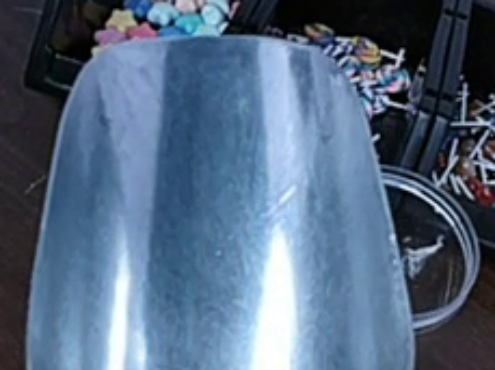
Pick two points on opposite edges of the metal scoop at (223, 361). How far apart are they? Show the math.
Real size ≈ 5.7 cm
Edge pixels: (29, 361), (413, 361)
Size in pixels = 413 - 29 = 384 px
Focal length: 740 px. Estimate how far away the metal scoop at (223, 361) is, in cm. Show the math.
Depth = focal length * real size / size in pixels = 740 * 5.7 / 384 = 11.0 cm
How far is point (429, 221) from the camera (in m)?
0.355
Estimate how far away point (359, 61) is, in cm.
51.8
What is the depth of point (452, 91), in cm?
41.3
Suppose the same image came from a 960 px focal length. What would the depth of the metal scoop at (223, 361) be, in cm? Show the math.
Depth = focal length * real size / size in pixels = 960 * 5.7 / 384 = 14.2 cm
